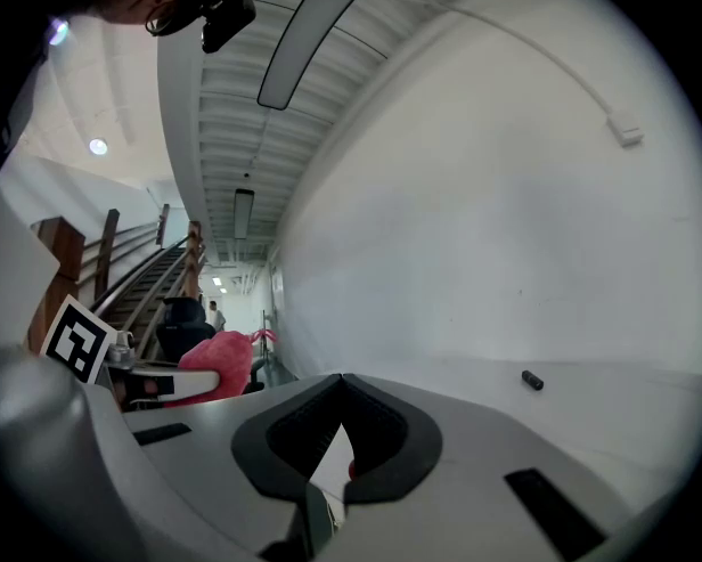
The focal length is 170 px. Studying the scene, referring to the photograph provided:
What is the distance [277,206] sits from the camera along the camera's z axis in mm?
2425

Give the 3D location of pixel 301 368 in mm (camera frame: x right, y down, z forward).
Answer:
(-651, 1156, 2062)

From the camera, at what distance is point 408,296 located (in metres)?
0.733

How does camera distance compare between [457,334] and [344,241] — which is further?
[344,241]

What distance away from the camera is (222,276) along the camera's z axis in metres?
4.100

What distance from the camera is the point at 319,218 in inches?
57.03

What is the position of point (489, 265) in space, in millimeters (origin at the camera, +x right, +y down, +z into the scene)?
(442, -53, 465)

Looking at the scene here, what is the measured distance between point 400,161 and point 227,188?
2.195 metres

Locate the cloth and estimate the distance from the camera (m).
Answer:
(217, 361), 0.167 m

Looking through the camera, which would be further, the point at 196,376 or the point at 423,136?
the point at 423,136

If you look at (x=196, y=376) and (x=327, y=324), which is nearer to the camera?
(x=196, y=376)

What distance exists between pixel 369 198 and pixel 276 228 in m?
2.671

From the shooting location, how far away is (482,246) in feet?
1.574

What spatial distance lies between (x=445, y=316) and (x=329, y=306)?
90.8 cm

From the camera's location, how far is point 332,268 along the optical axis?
1290 mm

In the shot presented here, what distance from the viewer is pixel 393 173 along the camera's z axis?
2.511ft

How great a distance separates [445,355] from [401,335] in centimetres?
22.1

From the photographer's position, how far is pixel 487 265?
470 mm
